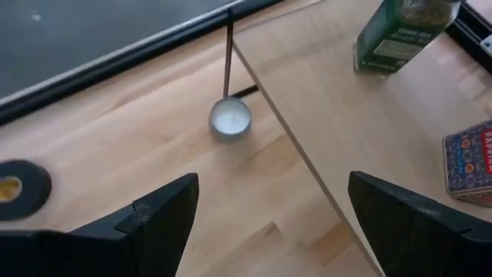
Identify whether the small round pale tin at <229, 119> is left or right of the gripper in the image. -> Left.
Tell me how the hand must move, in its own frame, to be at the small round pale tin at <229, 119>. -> 0.037 m to the left / 0.038 m down / 0.248 m forward.
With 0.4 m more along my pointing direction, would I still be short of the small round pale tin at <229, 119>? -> No.
